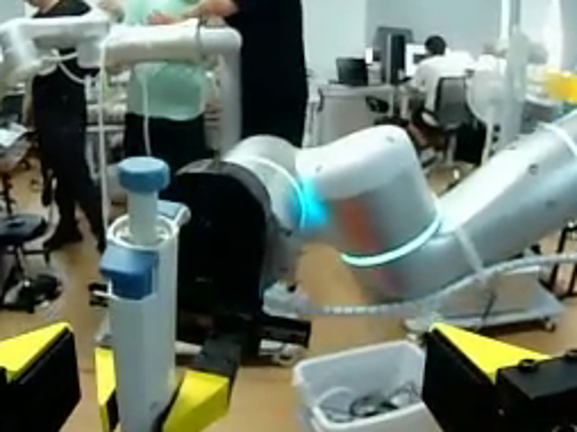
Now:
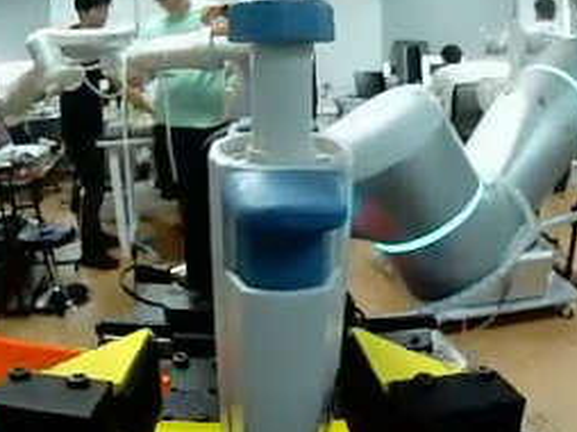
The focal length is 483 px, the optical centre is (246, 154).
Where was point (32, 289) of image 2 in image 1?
[2, 283]
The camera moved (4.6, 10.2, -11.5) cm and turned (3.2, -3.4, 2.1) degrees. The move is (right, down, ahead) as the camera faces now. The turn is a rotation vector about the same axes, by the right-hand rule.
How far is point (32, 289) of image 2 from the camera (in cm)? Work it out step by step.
Same point in image 1: (2, 283)
Lens distortion: too large to triangulate
Depth ≈ 235.3 cm
